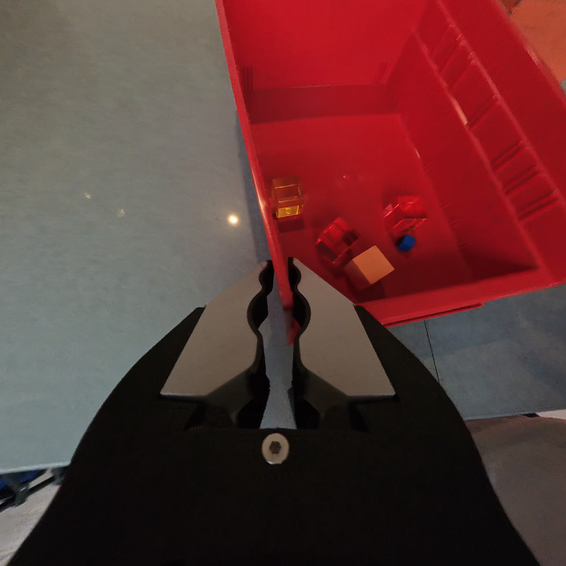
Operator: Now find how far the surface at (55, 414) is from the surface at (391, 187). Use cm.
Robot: 34.3 cm
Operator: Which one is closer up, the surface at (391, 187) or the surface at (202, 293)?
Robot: the surface at (202, 293)
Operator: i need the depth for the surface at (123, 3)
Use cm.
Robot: 29.3 cm
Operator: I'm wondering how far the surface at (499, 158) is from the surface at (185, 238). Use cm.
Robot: 26.9 cm
